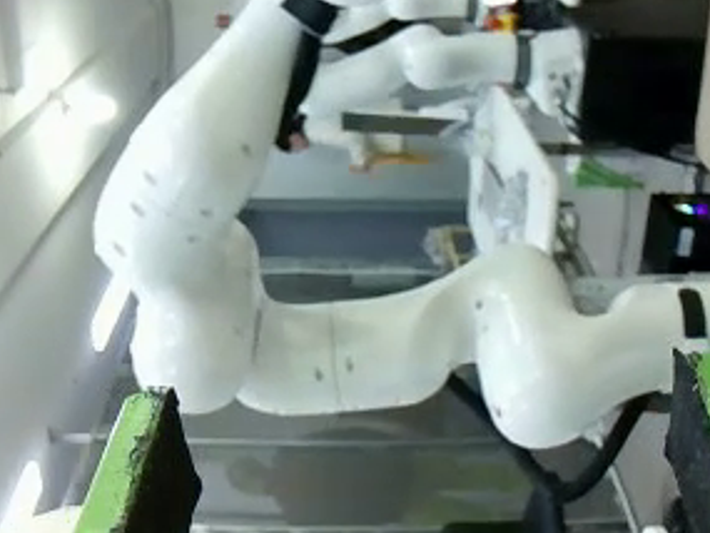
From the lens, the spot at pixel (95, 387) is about 13.0 feet away.
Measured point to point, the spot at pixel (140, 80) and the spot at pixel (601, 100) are 10.3 feet apart.
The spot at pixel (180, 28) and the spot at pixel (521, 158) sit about 11.7 feet from each other.
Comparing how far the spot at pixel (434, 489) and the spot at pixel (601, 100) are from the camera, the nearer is the spot at pixel (601, 100).
